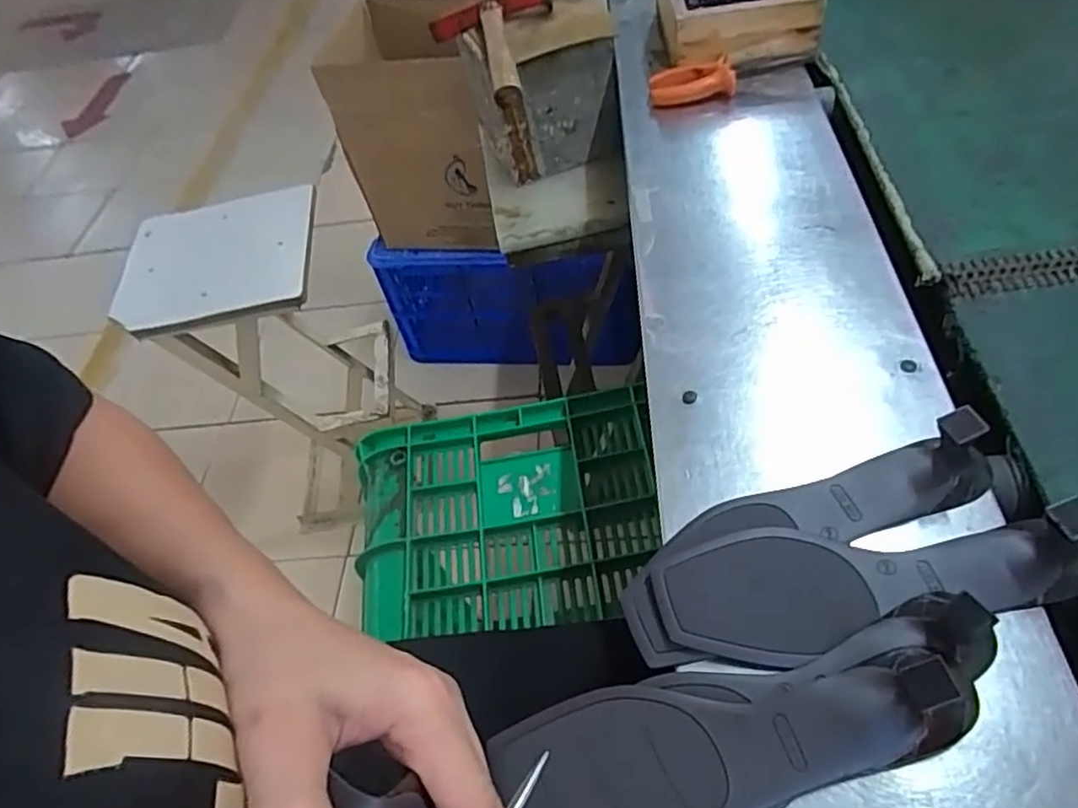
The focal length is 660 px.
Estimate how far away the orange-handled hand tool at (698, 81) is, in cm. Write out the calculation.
Edges: (648, 93), (736, 75)
True size across the view ≈ 9.2 cm
Size in the image = √((736 − 648)² + (93 − 75)²) = 90 px
Distance from the camera = focal length × true size ÷ size in the image = 660 × 9.2 ÷ 90 = 67.5 cm
